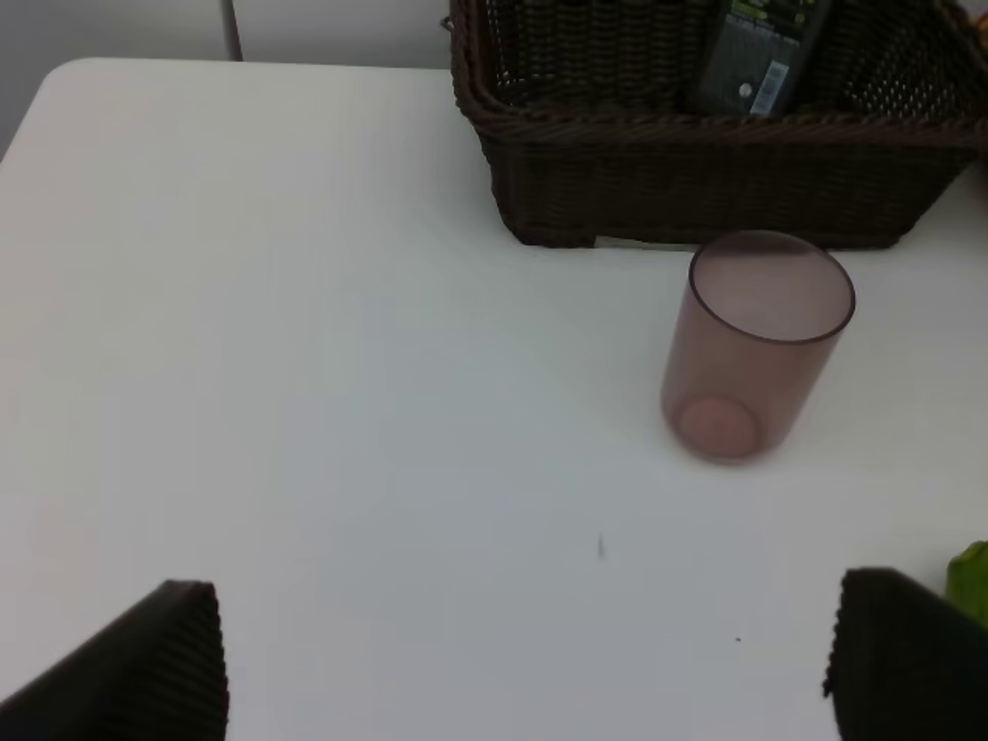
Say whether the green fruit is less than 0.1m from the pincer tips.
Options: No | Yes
No

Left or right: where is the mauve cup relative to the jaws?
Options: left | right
right

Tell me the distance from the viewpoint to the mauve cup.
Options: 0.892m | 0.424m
0.424m

